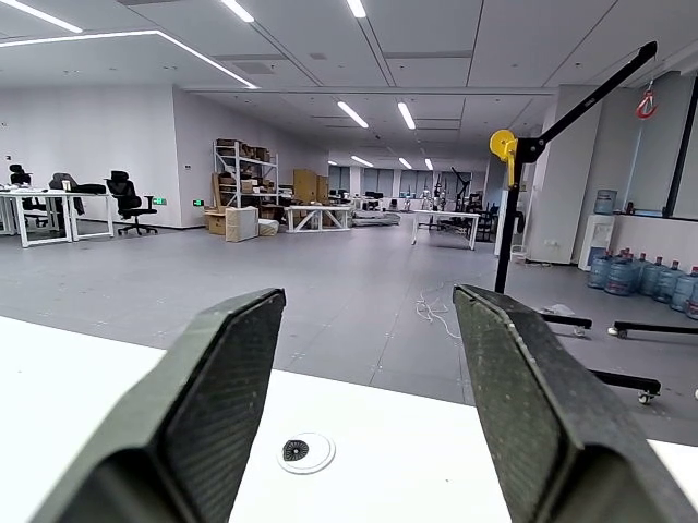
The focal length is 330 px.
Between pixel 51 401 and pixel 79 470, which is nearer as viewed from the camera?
pixel 79 470

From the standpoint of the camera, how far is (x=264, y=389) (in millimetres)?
87

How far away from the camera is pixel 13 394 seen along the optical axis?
396 millimetres

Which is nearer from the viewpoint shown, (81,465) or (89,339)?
(81,465)

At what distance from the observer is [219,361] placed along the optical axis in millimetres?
65

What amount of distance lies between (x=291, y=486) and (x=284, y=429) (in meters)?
0.07

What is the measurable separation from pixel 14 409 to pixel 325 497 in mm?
376

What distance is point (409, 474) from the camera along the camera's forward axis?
0.32 metres

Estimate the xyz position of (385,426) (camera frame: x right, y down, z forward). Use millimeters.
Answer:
(29, 175, 388)

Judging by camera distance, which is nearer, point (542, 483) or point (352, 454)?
point (542, 483)

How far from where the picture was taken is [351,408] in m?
0.41

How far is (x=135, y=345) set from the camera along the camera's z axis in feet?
1.74

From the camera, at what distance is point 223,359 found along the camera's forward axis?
6.7cm

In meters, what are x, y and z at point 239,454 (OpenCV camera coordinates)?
(-0.027, 0.040, 0.074)

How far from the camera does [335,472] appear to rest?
321 mm

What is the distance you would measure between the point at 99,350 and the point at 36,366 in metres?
0.07

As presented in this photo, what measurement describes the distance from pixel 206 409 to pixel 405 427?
369 millimetres

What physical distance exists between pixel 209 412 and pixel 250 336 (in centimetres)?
2.0

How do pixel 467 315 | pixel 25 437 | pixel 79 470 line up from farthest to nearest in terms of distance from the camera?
pixel 25 437, pixel 467 315, pixel 79 470

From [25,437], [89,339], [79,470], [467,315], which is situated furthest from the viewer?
[89,339]

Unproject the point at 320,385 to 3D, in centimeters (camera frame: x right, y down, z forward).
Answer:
(-5.6, 14.9, 45.6)

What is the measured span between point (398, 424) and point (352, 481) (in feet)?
0.32

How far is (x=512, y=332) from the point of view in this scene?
6.8 centimetres
